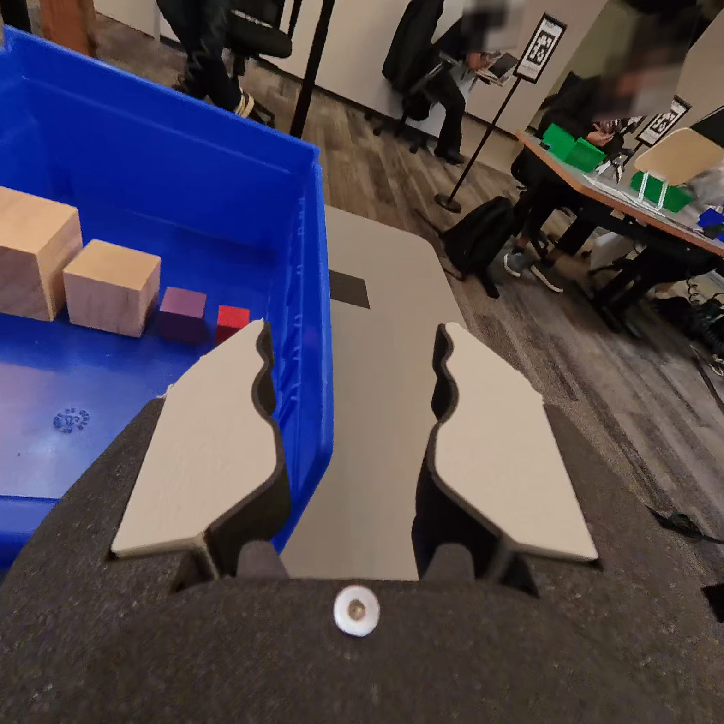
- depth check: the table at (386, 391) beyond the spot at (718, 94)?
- No
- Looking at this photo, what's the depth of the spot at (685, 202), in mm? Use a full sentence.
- The distance between the lens and the spot at (685, 202) is 2184 mm.
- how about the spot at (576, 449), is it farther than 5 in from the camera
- No
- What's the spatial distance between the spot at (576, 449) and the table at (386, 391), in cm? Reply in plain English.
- Straight-line distance, the spot at (576, 449) to the table at (386, 391): 21.7 cm.
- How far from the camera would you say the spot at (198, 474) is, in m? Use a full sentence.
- In camera coordinates, the spot at (198, 474) has a depth of 0.071 m.
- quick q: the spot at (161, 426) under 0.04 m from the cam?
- No
